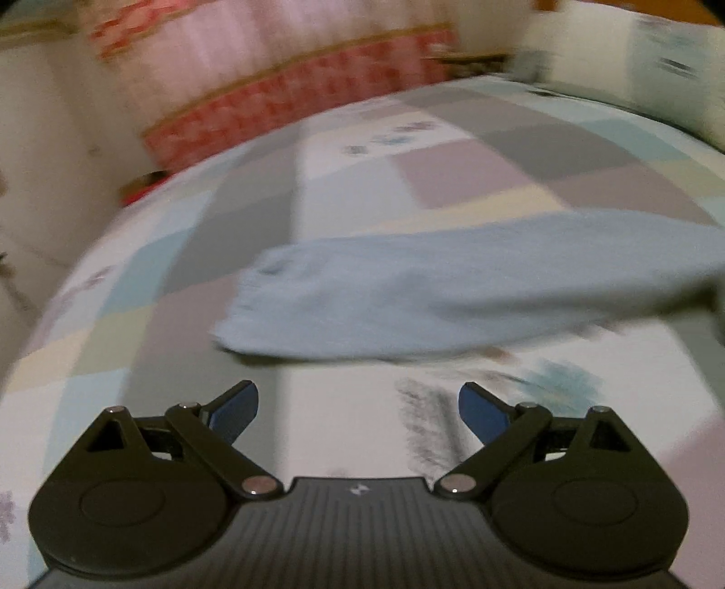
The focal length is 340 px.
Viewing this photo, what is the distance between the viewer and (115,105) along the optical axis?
154.9cm

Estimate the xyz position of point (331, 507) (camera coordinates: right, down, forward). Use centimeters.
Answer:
(-0.5, 3.6, 5.4)

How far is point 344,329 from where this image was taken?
0.30m

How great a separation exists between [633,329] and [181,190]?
1112 mm

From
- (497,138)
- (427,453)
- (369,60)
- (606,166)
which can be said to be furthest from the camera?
(369,60)

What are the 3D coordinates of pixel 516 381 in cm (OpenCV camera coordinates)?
(11.8, 5.5, 22.8)

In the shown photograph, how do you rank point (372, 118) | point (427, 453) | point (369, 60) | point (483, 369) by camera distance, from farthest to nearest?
point (369, 60), point (372, 118), point (483, 369), point (427, 453)

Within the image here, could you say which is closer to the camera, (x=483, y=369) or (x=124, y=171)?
(x=483, y=369)

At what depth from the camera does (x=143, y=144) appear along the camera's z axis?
1.80m

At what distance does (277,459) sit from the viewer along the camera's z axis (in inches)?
9.13

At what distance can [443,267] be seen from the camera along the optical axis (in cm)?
30.1

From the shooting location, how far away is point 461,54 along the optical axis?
4.383ft

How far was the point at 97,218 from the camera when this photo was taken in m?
1.56

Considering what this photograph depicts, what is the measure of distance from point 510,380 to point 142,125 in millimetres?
2512

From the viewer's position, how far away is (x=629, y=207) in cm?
31.2

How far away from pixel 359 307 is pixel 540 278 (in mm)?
162

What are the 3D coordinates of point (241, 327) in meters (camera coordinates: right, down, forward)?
(-0.113, 0.020, 0.317)

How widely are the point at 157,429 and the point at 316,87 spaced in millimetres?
2224

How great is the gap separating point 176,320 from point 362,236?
0.861ft

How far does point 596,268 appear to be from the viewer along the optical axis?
236 millimetres

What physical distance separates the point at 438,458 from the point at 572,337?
146 mm

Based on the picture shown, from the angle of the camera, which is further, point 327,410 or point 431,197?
point 431,197

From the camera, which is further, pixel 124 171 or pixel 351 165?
pixel 124 171
